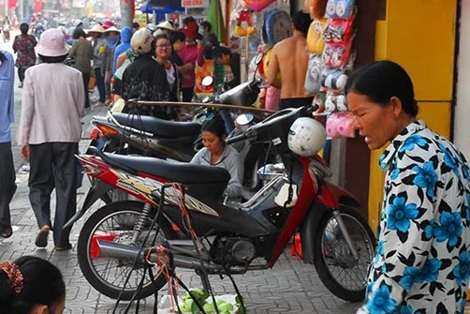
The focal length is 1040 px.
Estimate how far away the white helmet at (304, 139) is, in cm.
729.3
